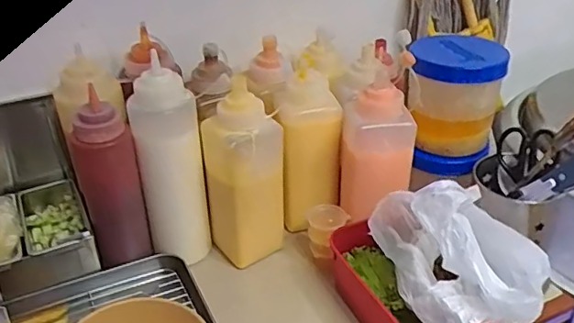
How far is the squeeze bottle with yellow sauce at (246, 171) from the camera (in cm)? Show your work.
Edge pixels: (235, 74), (256, 261)
Actual size ≈ 23.6 cm
Apparent size = √((256 - 235)² + (261 - 74)²) = 188 px
Focal length ≈ 530 px
Distance = focal length × actual size / apparent size = 530 × 23.6 / 188 = 66.5 cm
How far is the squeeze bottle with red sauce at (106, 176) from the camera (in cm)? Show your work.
Edge pixels: (88, 83), (132, 260)
Actual size ≈ 21.7 cm
Apparent size = √((132 - 88)² + (260 - 83)²) = 182 px
Distance = focal length × actual size / apparent size = 530 × 21.7 / 182 = 63.2 cm
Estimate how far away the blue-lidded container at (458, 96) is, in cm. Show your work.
Edge pixels: (456, 33), (456, 175)
Actual size ≈ 18.0 cm
Apparent size = 175 - 33 = 142 px
Distance = focal length × actual size / apparent size = 530 × 18.0 / 142 = 67.2 cm
